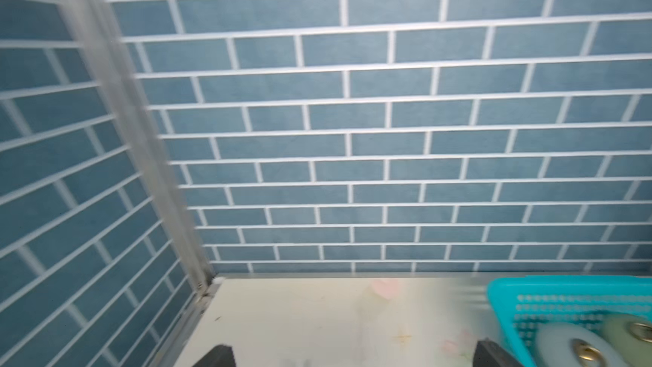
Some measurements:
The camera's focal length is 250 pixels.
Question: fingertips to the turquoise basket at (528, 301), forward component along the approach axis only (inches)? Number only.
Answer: 6.9

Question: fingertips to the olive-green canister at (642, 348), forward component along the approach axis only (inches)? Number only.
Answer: 4.3

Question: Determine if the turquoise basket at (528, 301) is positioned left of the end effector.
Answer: No

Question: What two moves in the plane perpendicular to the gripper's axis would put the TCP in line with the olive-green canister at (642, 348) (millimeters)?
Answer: right: 302, then down: 156

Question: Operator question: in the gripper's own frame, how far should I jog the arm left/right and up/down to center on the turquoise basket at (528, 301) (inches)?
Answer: right: 8.9, then down: 6.5

